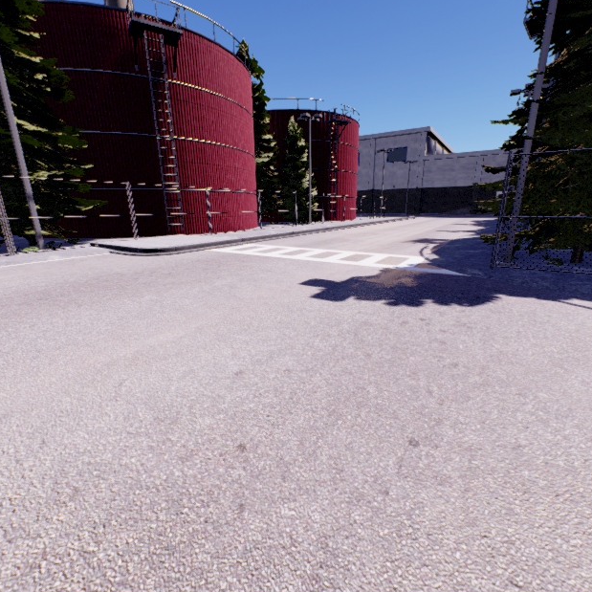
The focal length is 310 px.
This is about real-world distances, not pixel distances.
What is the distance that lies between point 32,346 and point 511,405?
620 cm

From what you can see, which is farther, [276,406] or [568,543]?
[276,406]

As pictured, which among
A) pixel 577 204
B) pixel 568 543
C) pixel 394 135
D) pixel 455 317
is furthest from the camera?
pixel 394 135

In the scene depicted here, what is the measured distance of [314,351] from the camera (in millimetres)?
4239

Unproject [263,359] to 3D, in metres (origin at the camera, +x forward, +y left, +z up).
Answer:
(4.05, 0.43, -0.83)

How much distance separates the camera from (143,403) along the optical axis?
3.18 meters

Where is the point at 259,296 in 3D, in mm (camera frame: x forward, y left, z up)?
(6844, 811, -19)

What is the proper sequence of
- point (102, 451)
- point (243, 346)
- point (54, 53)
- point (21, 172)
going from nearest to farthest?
point (102, 451), point (243, 346), point (21, 172), point (54, 53)

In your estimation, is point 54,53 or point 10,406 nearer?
point 10,406

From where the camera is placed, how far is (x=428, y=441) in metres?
2.60

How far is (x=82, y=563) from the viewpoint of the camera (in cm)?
176

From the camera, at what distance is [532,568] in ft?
5.50

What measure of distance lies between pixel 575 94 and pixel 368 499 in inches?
474

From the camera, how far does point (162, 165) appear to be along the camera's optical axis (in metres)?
19.1

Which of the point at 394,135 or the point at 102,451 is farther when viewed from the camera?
the point at 394,135

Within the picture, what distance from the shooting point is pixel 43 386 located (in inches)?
138

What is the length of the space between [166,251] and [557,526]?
14.0 meters

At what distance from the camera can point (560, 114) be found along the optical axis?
851 cm

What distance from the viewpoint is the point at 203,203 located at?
21.4 m

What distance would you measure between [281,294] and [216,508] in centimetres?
520

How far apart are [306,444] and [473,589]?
52.5 inches

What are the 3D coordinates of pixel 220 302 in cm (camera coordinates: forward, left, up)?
(647, 159, -14)

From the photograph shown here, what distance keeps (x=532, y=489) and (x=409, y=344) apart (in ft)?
7.70
